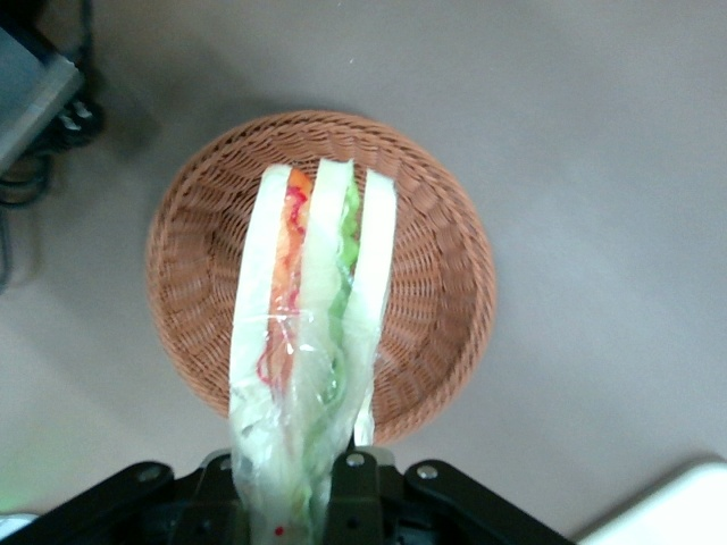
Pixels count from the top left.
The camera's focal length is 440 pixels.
Which is nearer in depth, point 199,427 or point 175,244? Answer in a sentence. Answer: Point 175,244 is the nearer one.
If I'm looking through this camera, how far away is point 477,396? Answer in a sentence. Answer: Point 477,396 sits about 43.4 centimetres away.
Give me the range from the camera to point 690,453. Answer in a sentence. Answer: It's about 42.9 centimetres away.
Estimate how far from the lens point 671,411 is. Tell me briefly. Answer: 41.9 centimetres from the camera.
Are the camera and point 416,395 more than 60 centimetres apart? Answer yes or no. Answer: no
Is point 633,233 less than 16 centimetres out from the lens? Answer yes or no. Answer: no
Quick check: how far is point 477,396 from point 199,427? Tell me briefly. Answer: 29.7 centimetres
